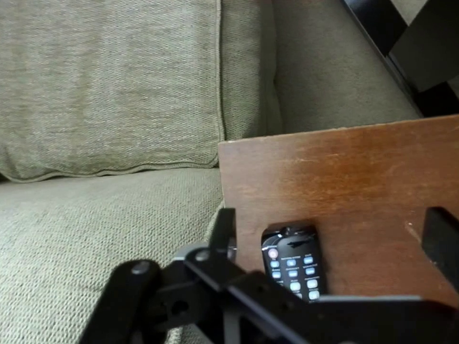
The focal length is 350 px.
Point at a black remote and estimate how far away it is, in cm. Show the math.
Position in the image: (289, 240)
Edges: (265, 267), (322, 258)
Apparent size = sqrt((322 - 265)^2 + (267 - 258)^2) = 58 px
True size: about 4.9 cm
Depth = focal length * true size / apparent size = 350 * 4.9 / 58 = 29.6 cm
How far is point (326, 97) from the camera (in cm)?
86.5
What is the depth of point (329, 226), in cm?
31.2
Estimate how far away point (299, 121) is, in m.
0.883
